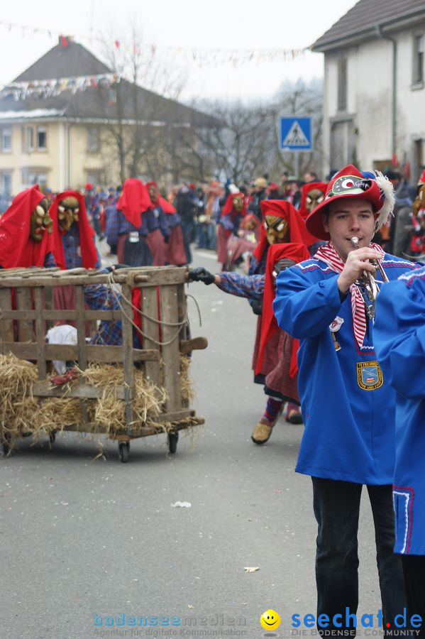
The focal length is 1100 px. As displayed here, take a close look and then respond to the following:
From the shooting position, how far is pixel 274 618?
461 cm

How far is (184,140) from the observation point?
54438 mm

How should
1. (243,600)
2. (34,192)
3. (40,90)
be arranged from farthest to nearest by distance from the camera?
(40,90) → (34,192) → (243,600)

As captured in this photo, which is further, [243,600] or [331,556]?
[243,600]

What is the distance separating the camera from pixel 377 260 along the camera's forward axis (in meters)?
3.45

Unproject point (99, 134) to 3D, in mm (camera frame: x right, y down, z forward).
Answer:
(-6978, -11433, 67812)

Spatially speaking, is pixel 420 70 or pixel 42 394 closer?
pixel 42 394

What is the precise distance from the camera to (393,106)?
108 feet

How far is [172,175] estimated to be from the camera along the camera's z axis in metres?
58.3

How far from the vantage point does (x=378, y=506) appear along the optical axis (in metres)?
3.86

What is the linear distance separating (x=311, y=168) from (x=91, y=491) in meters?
45.6

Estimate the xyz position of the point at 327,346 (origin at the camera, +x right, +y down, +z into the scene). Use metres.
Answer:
(0.39, 0.09, 3.71)

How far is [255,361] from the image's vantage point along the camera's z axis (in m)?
8.54

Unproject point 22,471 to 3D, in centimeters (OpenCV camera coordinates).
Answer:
(-129, 103, 743)

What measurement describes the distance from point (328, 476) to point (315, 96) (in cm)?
5396

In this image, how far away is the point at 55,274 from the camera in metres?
7.73

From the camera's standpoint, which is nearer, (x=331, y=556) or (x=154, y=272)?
(x=331, y=556)

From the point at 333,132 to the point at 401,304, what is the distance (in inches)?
1396

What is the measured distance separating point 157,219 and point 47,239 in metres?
8.26

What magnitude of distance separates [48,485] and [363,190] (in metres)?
3.86

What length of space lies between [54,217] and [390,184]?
6567 millimetres

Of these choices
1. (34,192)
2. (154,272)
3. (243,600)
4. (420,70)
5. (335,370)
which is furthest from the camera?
(420,70)

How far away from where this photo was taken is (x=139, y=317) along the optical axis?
7.54 metres
